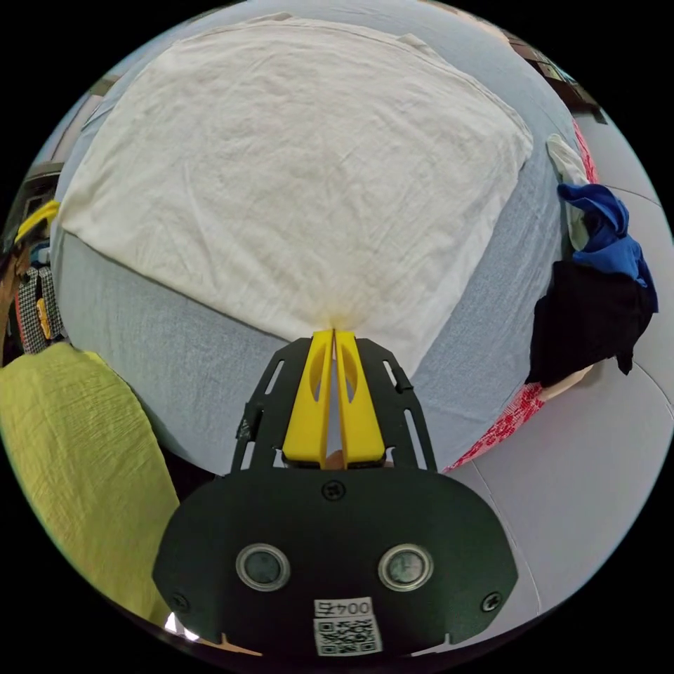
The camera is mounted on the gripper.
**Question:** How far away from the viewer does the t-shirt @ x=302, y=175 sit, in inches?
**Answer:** Roughly 6.9 inches.

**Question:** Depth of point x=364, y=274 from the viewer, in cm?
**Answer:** Roughly 22.7 centimetres.

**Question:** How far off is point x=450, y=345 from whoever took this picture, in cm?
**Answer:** Roughly 30.1 centimetres.

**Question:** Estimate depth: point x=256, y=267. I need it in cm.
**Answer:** Roughly 21.7 centimetres.

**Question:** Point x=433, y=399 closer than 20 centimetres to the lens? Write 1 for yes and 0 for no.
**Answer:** 0

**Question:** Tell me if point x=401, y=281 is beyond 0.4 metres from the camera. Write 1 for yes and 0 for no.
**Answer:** 0

